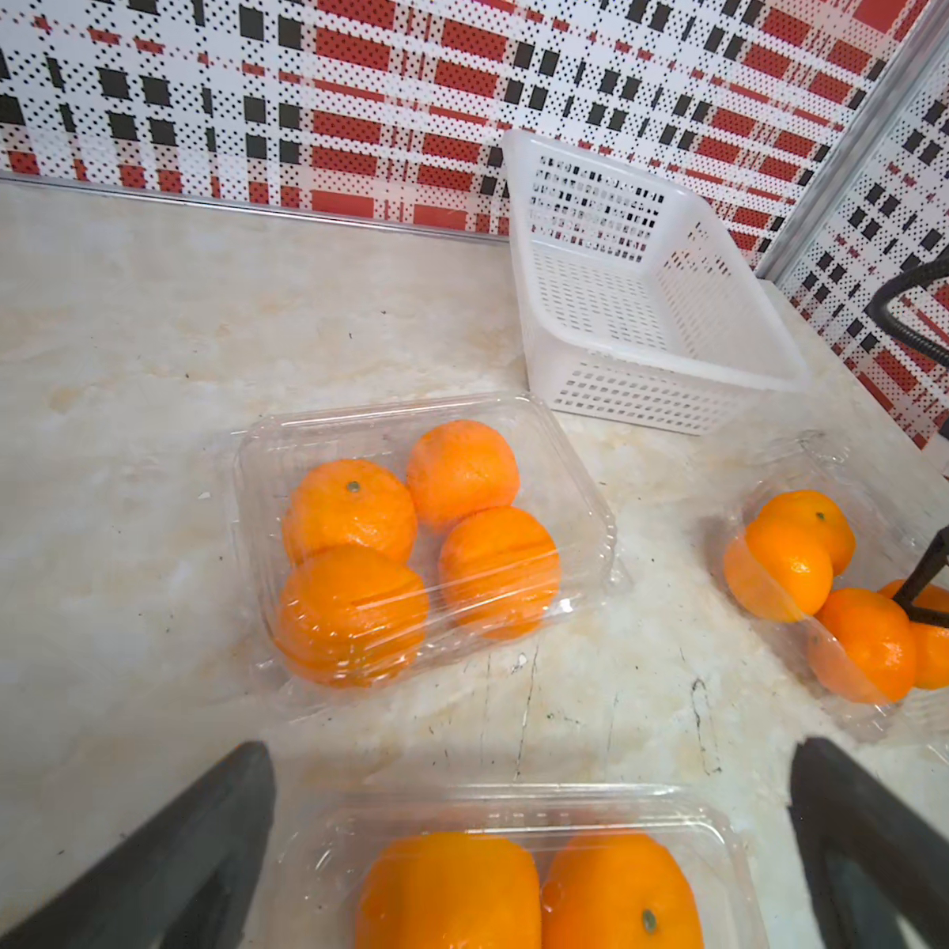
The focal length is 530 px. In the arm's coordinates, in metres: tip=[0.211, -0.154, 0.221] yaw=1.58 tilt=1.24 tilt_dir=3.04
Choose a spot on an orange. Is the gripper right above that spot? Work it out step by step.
Orange: pixel (451, 887)
Where the gripper would land: (407, 897)
Offset right in the image ≈ 0.016 m
Offset up in the image ≈ 0.003 m
Image right, in the arm's axes = (cos(yaw), sin(yaw)) = (cos(1.58), sin(1.58)) = (-0.009, 1.000)
Image up, in the arm's axes = (-sin(yaw), cos(yaw)) = (-1.000, -0.009)
Move = offset right × image right + offset up × image up = 0.016 × (-0.009, 1.000) + 0.003 × (-1.000, -0.009) = (-0.003, 0.016) m
Goal = tip + move = (0.211, -0.154) + (-0.003, 0.016) = (0.208, -0.138) m
Length of the move = √((-0.003)² + 0.016²) = 0.016 m
Lined up (within 0.02 m)? 0.016 < 0.02, so yes
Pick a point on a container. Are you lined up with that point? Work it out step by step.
Container: pixel (541, 815)
Where the gripper would land: (407, 897)
Offset right in the image ≈ 0.073 m
Offset up in the image ≈ 0.041 m
Image right, in the arm's axes = (cos(yaw), sin(yaw)) = (cos(1.58), sin(1.58)) = (-0.009, 1.000)
Image up, in the arm's axes = (-sin(yaw), cos(yaw)) = (-1.000, -0.009)
Move = offset right × image right + offset up × image up = 0.073 × (-0.009, 1.000) + 0.041 × (-1.000, -0.009) = (-0.042, 0.073) m
Goal = tip + move = (0.211, -0.154) + (-0.042, 0.073) = (0.169, -0.081) m
Length of the move = √((-0.042)² + 0.073²) = 0.084 m
Lined up (within 0.02 m)? 0.084 ≥ 0.02, so no
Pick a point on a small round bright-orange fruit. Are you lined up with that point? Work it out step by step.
Small round bright-orange fruit: pixel (462, 466)
Where the gripper would land: (407, 897)
Offset right in the image ≈ 0.002 m
Offset up in the image ≈ 0.199 m
Image right, in the arm's axes = (cos(yaw), sin(yaw)) = (cos(1.58), sin(1.58)) = (-0.009, 1.000)
Image up, in the arm's axes = (-sin(yaw), cos(yaw)) = (-1.000, -0.009)
Move = offset right × image right + offset up × image up = 0.002 × (-0.009, 1.000) + 0.199 × (-1.000, -0.009) = (-0.199, 0.000) m
Goal = tip + move = (0.211, -0.154) + (-0.199, 0.000) = (0.012, -0.154) m
Length of the move = √((-0.199)² + 0.000²) = 0.199 m
Lined up (within 0.02 m)? 0.199 ≥ 0.02, so no
